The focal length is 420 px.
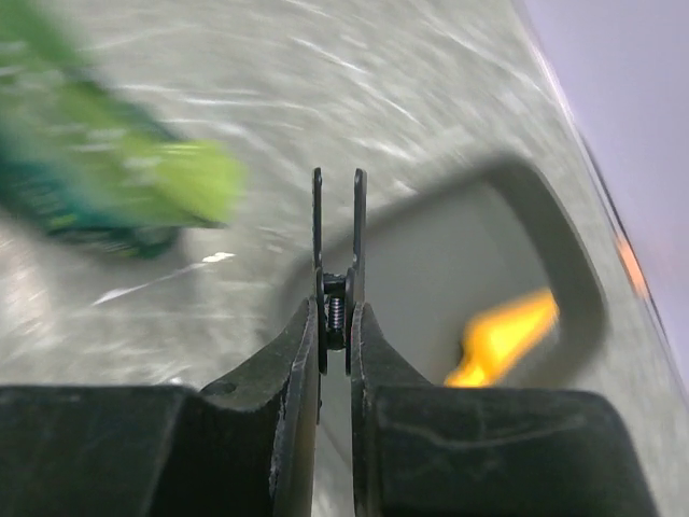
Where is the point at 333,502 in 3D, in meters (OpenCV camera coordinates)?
(-0.017, 0.218, 0.372)

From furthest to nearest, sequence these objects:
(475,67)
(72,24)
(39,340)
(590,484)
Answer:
(475,67)
(72,24)
(39,340)
(590,484)

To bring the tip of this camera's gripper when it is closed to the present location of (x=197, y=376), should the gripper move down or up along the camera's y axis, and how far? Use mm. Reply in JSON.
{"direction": "down", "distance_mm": 83}

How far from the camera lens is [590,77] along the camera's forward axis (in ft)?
1.89

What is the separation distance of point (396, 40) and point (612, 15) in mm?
277

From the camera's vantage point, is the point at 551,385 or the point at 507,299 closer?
the point at 551,385

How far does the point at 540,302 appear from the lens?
17.28 inches

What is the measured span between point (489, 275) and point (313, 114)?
26.6 cm

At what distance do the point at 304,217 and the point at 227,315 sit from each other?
0.390 feet

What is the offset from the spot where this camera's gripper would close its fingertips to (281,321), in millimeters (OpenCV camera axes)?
(-60, 42, 242)

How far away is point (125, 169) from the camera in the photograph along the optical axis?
221 millimetres

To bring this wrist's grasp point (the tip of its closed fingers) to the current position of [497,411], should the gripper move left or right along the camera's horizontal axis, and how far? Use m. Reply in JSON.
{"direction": "right", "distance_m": 0.017}

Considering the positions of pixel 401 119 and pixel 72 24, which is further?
pixel 401 119

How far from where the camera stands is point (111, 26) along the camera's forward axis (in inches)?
14.92

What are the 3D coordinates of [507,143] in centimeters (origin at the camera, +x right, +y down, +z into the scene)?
(20.0, -14.5, 54.2)

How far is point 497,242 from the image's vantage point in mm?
504

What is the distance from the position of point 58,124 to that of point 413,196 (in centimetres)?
34.2

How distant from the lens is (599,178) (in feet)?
2.01

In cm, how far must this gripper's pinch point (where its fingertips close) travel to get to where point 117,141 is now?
15.0

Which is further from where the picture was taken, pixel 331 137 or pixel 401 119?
pixel 401 119

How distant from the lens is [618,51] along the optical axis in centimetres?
53.3

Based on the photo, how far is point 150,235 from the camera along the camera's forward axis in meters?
0.34

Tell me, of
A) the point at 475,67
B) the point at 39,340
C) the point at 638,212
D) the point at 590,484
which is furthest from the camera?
the point at 638,212

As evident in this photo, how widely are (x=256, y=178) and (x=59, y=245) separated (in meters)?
0.17

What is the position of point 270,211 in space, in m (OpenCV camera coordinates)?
(-0.078, -0.043, 0.407)

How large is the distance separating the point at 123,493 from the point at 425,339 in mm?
433

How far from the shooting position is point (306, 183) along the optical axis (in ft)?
1.40
